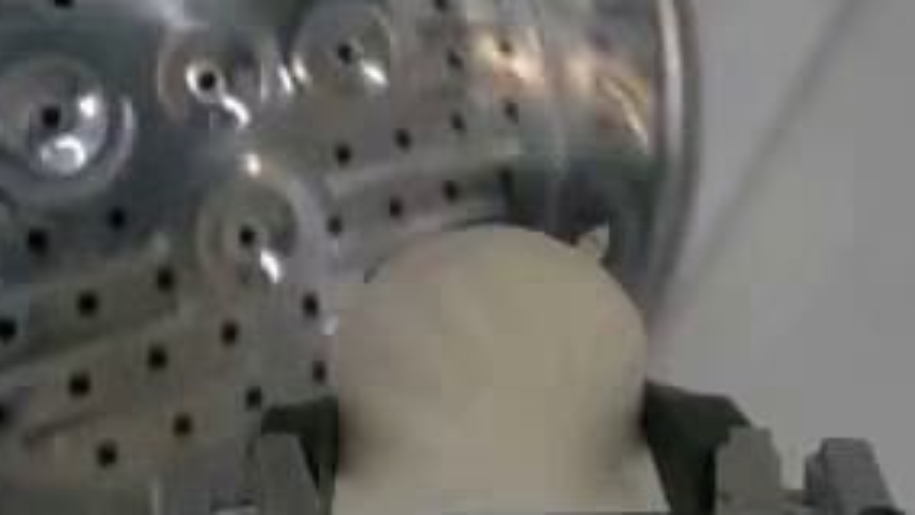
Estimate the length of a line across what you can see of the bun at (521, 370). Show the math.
True size ≈ 6.6 cm
Edge pixels: (336, 370), (645, 370)
Apparent size = 645 - 336 = 309 px
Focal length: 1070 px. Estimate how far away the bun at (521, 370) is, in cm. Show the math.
Depth = focal length × true size / apparent size = 1070 × 6.6 / 309 = 22.9 cm
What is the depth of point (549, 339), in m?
0.22
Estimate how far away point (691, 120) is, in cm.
36.8
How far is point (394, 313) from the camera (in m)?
0.23
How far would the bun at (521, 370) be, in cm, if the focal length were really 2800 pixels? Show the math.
Depth = focal length × true size / apparent size = 2800 × 6.6 / 309 = 59.8 cm
